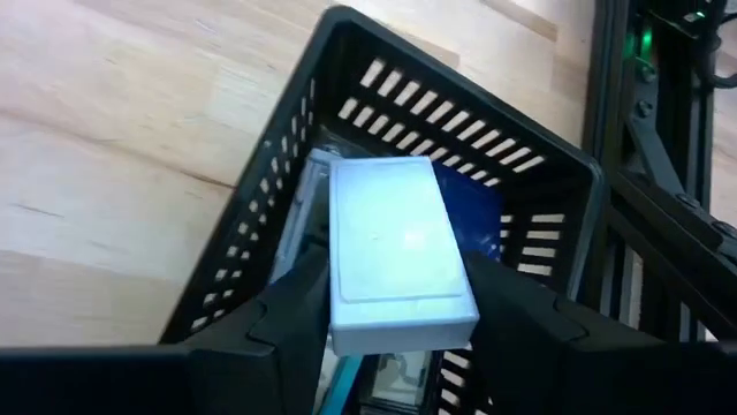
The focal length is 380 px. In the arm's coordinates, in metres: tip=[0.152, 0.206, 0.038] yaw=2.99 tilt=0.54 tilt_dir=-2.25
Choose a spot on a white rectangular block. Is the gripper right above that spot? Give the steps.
White rectangular block: at (397, 248)
Spot straight below the gripper: (402, 270)
Error right in the image ~ -0.005 m
Error up in the image ~ 0.006 m
Image right, in the arm's axes = (cos(yaw), sin(yaw)) = (cos(2.99), sin(2.99)) = (-0.989, 0.151)
Image up, in the arm's axes = (-sin(yaw), cos(yaw)) = (-0.151, -0.989)
Move = error right * image right + error up * image up = -0.005 * (-0.989, 0.151) + 0.006 * (-0.151, -0.989) = (0.004, -0.007) m
New position = tip + move = (0.152, 0.206) + (0.004, -0.007) = (0.156, 0.199) m
Distance to move = sqrt(0.004**2 + (-0.007)**2) = 0.008 m
Lined up (within 0.02 m)? 0.008 < 0.02, so yes
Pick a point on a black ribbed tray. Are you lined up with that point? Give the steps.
Black ribbed tray: at (541, 161)
Spot straight below the gripper: (402, 270)
Error right in the image ~ 0.062 m
Error up in the image ~ 0.038 m
Image right, in the arm's axes = (cos(yaw), sin(yaw)) = (cos(2.99), sin(2.99)) = (-0.989, 0.151)
Image up, in the arm's axes = (-sin(yaw), cos(yaw)) = (-0.151, -0.989)
Move = error right * image right + error up * image up = 0.062 * (-0.989, 0.151) + 0.038 * (-0.151, -0.989) = (-0.067, -0.028) m
New position = tip + move = (0.152, 0.206) + (-0.067, -0.028) = (0.085, 0.178) m
Distance to move = sqrt((-0.067)**2 + (-0.028)**2) = 0.073 m
Lined up (within 0.02 m)? 0.073 >= 0.02, so no
